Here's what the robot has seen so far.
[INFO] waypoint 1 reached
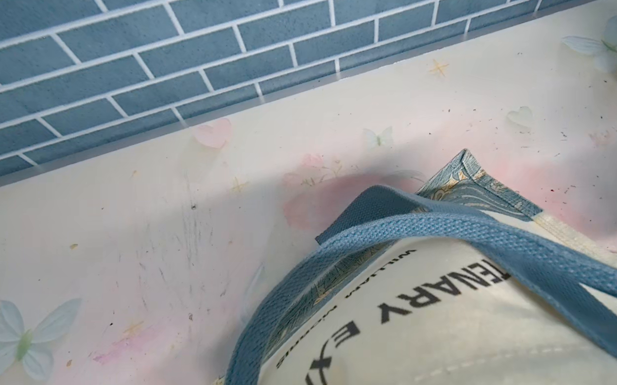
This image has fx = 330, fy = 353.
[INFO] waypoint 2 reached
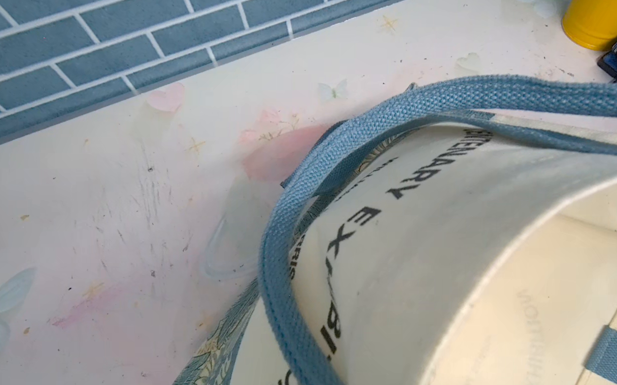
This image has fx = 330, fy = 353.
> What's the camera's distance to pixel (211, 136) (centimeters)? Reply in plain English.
The depth at pixel (211, 136) is 47.8 cm.
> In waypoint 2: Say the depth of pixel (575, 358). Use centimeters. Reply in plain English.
The camera sees pixel (575, 358) at a depth of 19.1 cm.
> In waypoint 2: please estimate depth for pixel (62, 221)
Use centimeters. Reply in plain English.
The depth of pixel (62, 221) is 44.9 cm.
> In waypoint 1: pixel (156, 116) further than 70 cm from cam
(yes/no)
No
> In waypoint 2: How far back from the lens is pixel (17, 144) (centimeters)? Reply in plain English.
From where the picture was taken, pixel (17, 144) is about 52.0 cm away.
